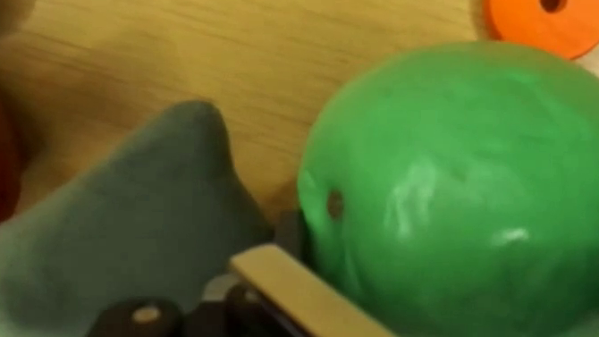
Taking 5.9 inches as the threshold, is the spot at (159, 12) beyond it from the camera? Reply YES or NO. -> YES
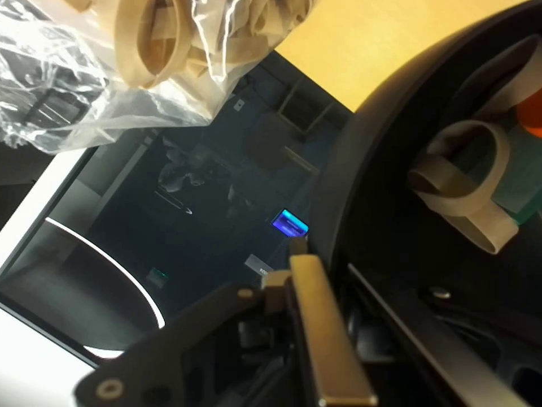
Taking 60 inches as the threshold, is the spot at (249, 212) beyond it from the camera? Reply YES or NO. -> YES
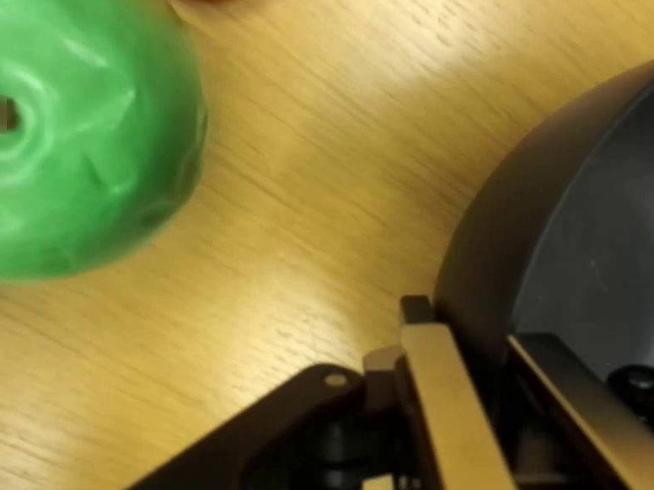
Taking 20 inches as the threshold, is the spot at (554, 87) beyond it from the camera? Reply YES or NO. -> NO
